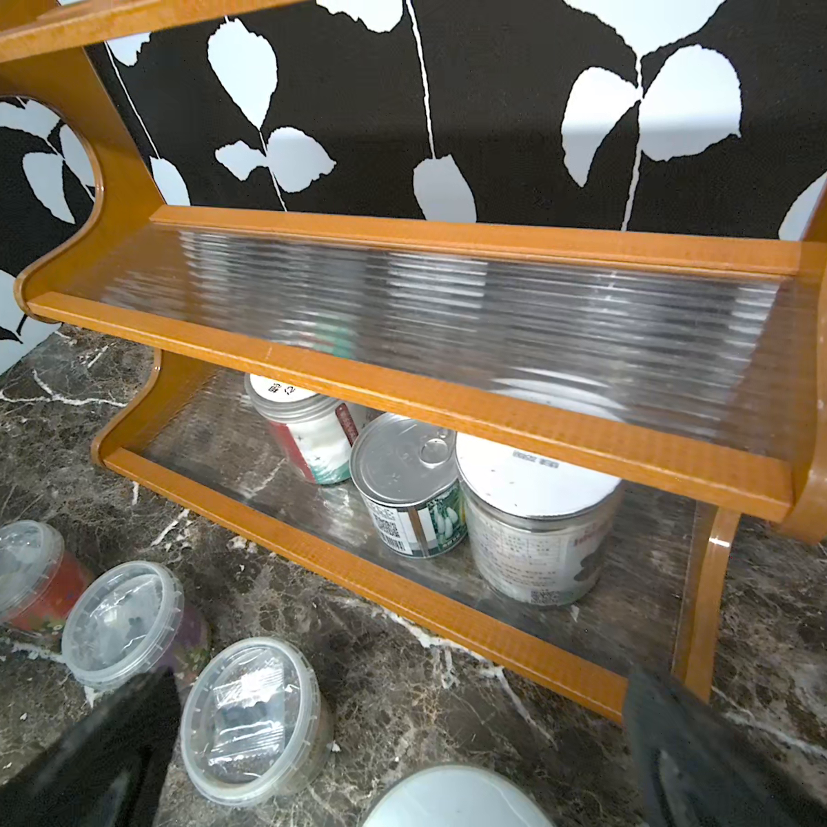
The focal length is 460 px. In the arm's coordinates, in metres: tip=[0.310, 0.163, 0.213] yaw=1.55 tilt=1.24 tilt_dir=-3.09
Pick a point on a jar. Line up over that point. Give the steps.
Jar: pixel (448, 798)
Going straight down, the gripper lands at: (453, 782)
Offset right in the picture ≈ -0.002 m
Offset up in the picture ≈ -0.004 m
Picture right, in the arm's axes = (cos(yaw), sin(yaw)) = (cos(1.55), sin(1.55)) = (0.021, 1.000)
Picture up, in the arm's axes = (-sin(yaw), cos(yaw)) = (-1.000, 0.021)
Move = offset right · picture right + offset up · picture up = -0.002 · (0.021, 1.000) + (-0.004) · (-1.000, 0.021) = (0.004, -0.002) m
Target = tip + move = (0.310, 0.163) + (0.004, -0.002) = (0.314, 0.161) m
Distance to move = √(0.004² + (-0.002)²) = 0.004 m
Lined up to begin with (within 0.02 m)? 0.004 < 0.02, so yes
